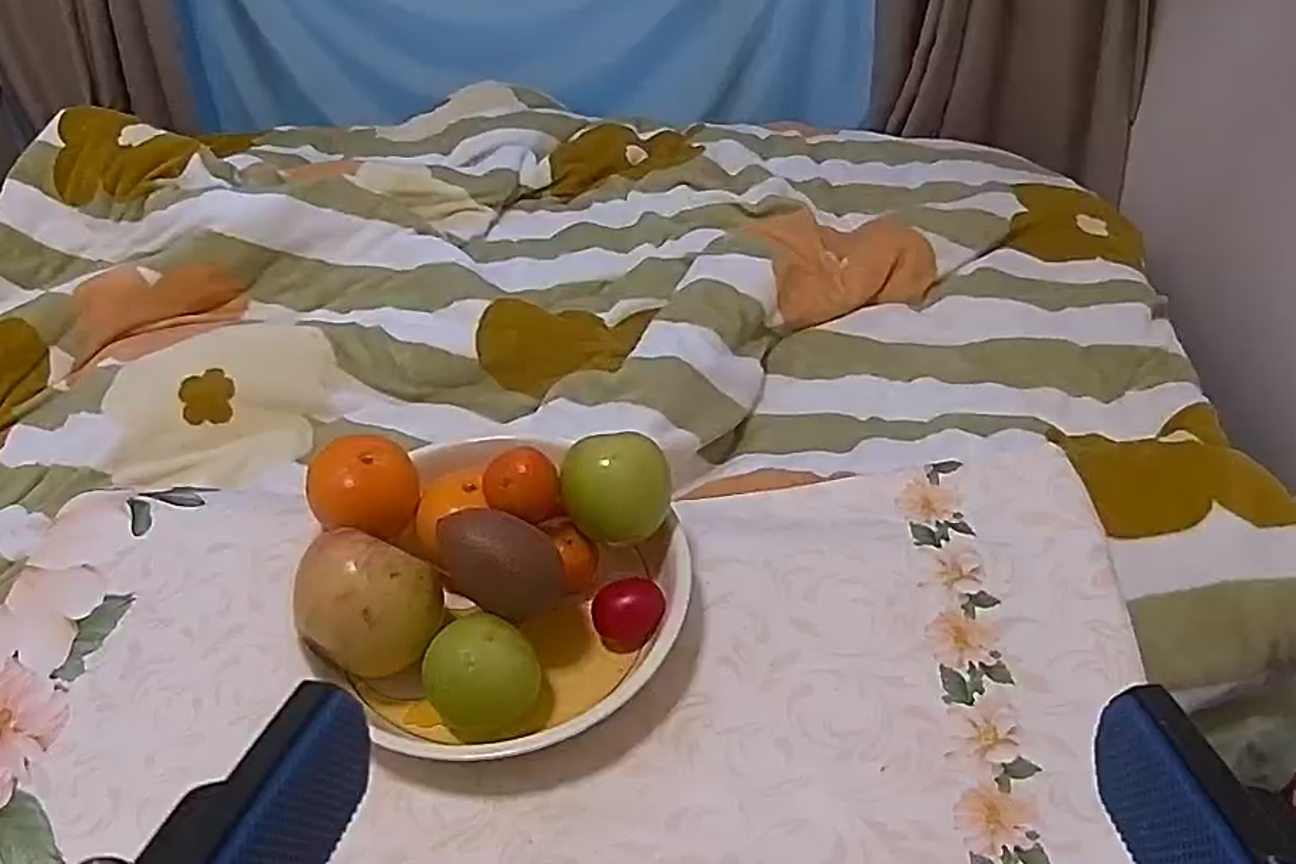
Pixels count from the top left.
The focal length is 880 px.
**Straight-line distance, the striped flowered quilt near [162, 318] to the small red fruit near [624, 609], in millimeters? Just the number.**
829

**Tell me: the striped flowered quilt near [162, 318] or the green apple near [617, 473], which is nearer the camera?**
green apple

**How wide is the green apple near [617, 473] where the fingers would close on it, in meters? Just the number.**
0.052

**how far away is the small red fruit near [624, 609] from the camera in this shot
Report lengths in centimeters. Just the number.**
40.5

